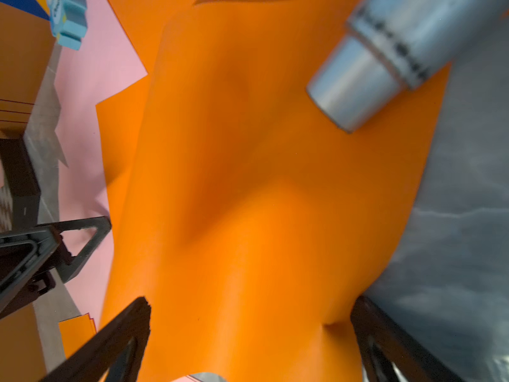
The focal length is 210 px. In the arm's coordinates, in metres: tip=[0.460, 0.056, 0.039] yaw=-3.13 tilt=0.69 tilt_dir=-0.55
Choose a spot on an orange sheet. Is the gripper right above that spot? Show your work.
Orange sheet: at (259, 223)
Where the gripper would land: (280, 282)
Error right in the image ≈ -0.012 m
Error up in the image ≈ 0.029 m
Image right, in the arm's axes = (cos(yaw), sin(yaw)) = (cos(-3.13), sin(-3.13)) = (-1.000, -0.012)
Image up, in the arm's axes = (-sin(yaw), cos(yaw)) = (0.012, -1.000)
Move = error right × image right + error up × image up = -0.012 × (-1.000, -0.012) + 0.029 × (0.012, -1.000) = (0.012, -0.029) m
New position = tip + move = (0.460, 0.056) + (0.012, -0.029) = (0.472, 0.027) m
Distance to move = √(0.012² + (-0.029)²) = 0.031 m
Lined up (within 0.02 m)? 0.031 ≥ 0.02, so no
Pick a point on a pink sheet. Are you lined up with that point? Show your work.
Pink sheet: at (97, 70)
Where the gripper would land: (280, 282)
Error right in the image ≈ -0.219 m
Error up in the image ≈ 0.148 m
Image right, in the arm's axes = (cos(yaw), sin(yaw)) = (cos(-3.13), sin(-3.13)) = (-1.000, -0.012)
Image up, in the arm's axes = (-sin(yaw), cos(yaw)) = (0.012, -1.000)
Move = error right × image right + error up × image up = -0.219 × (-1.000, -0.012) + 0.148 × (0.012, -1.000) = (0.221, -0.145) m
New position = tip + move = (0.460, 0.056) + (0.221, -0.145) = (0.681, -0.089) m
Distance to move = √(0.221² + (-0.145)²) = 0.264 m
Lined up (within 0.02 m)? 0.264 ≥ 0.02, so no
